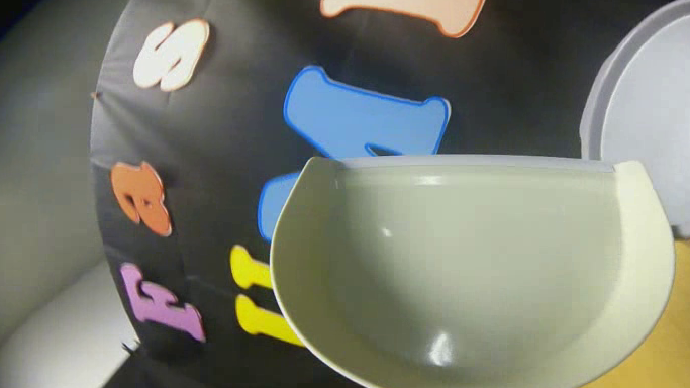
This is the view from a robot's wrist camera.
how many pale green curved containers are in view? one
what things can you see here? a pale scoop-shaped container, colorful letters on a black surface, a round grey object
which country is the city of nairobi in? nairobi is in kenya.
What's the distance from my viewpoint to the point @ (469, 276) (cm)? Depth: 14.8 cm.
Let me check the distance from the surface at (569, 297) to the point @ (469, 276). Answer in cm. I'd say 5.7 cm.
ok so the surface at (367, 199) and the surface at (519, 233), which one is further away from the camera in this shot The surface at (367, 199) is further away.
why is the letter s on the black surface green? it's not green, it's a whitish cream color
The surface at (449, 246) is how far from the camera (cm)? Roughly 16.1 cm.
